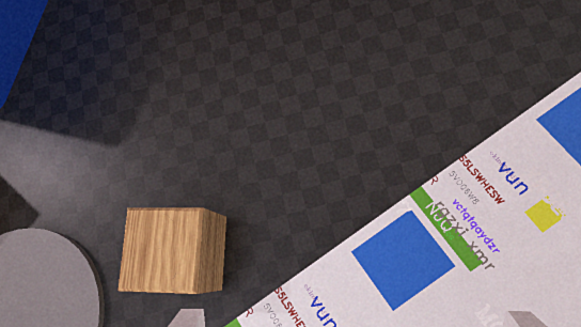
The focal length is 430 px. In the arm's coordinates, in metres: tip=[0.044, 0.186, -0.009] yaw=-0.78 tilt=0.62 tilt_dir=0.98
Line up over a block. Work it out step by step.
Block: pixel (173, 250)
Spot straight below the gripper: (357, 299)
Error right in the picture ≈ -0.071 m
Error up in the picture ≈ 0.019 m
Picture right, in the arm's axes = (cos(yaw), sin(yaw)) = (cos(-0.78), sin(-0.78)) = (0.711, -0.703)
Picture up, in the arm's axes = (-sin(yaw), cos(yaw)) = (0.703, 0.711)
Move = error right × picture right + error up × picture up = -0.071 × (0.711, -0.703) + 0.019 × (0.703, 0.711) = (-0.037, 0.063) m
Target = tip + move = (0.044, 0.186) + (-0.037, 0.063) = (0.007, 0.249) m
Length of the move = √((-0.037)² + 0.063²) = 0.073 m
Lined up before moving (within 0.02 m)? 0.073 ≥ 0.02, so no
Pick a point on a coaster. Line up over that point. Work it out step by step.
Coaster: pixel (27, 295)
Spot straight below the gripper: (357, 299)
Error right in the picture ≈ -0.158 m
Error up in the picture ≈ 0.001 m
Picture right, in the arm's axes = (cos(yaw), sin(yaw)) = (cos(-0.78), sin(-0.78)) = (0.711, -0.703)
Picture up, in the arm's axes = (-sin(yaw), cos(yaw)) = (0.703, 0.711)
Move = error right × picture right + error up × picture up = -0.158 × (0.711, -0.703) + 0.001 × (0.703, 0.711) = (-0.112, 0.112) m
Target = tip + move = (0.044, 0.186) + (-0.112, 0.112) = (-0.068, 0.298) m
Length of the move = √((-0.112)² + 0.112²) = 0.158 m
Lined up before moving (within 0.02 m)? 0.158 ≥ 0.02, so no
